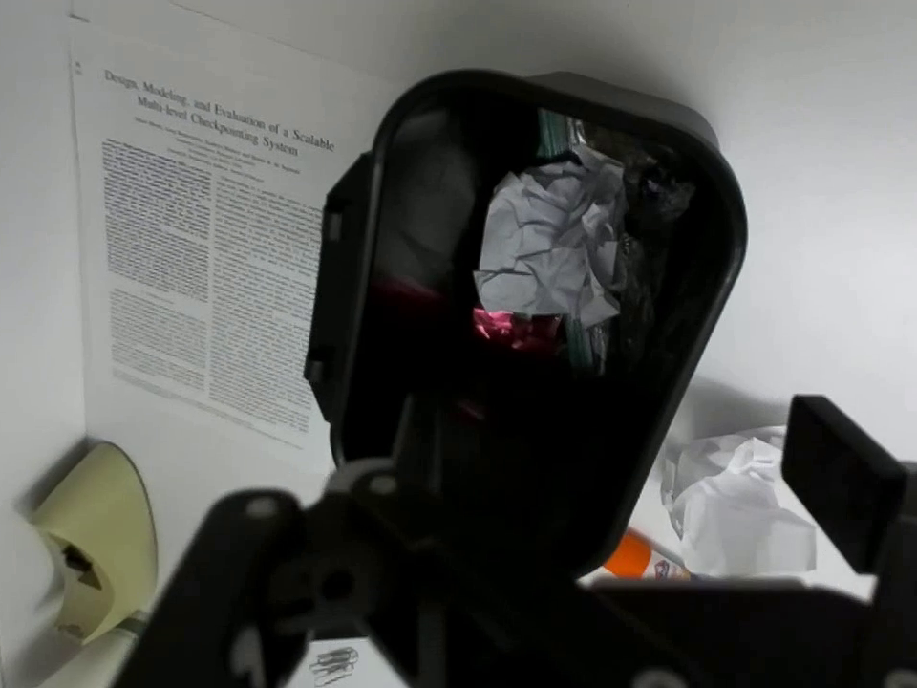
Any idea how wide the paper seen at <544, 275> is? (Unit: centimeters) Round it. ~7 cm
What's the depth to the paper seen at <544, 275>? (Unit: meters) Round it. ~0.38 m
